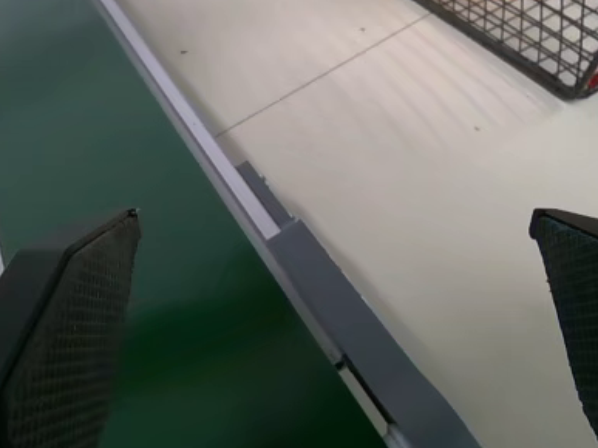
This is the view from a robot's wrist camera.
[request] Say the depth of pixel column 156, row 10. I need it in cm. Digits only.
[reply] 43
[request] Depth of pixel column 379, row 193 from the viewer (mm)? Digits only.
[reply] 278
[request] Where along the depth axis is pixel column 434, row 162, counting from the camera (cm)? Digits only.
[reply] 28
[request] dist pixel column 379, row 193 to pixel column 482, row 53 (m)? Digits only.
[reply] 0.10
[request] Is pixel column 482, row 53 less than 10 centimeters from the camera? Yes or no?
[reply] No
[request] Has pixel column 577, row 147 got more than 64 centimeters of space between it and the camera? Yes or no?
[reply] No
